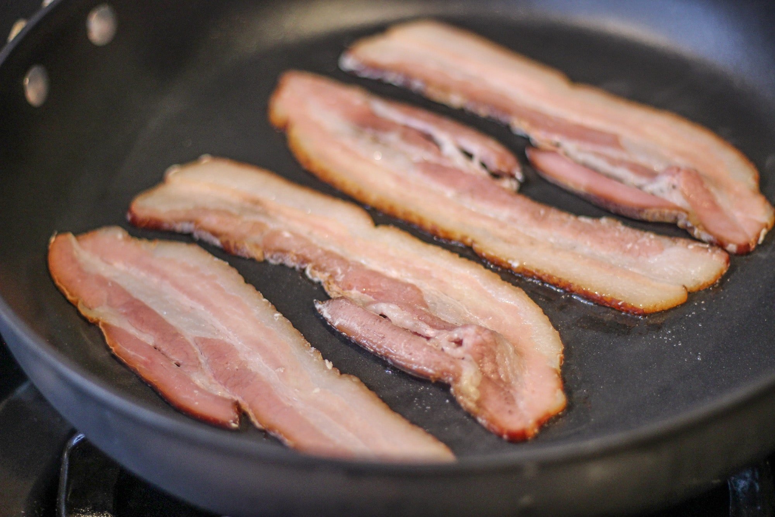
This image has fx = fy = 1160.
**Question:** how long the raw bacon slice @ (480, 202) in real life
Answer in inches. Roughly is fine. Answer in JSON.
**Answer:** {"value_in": 7}

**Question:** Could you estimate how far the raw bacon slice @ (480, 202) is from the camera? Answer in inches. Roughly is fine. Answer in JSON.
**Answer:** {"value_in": 17}

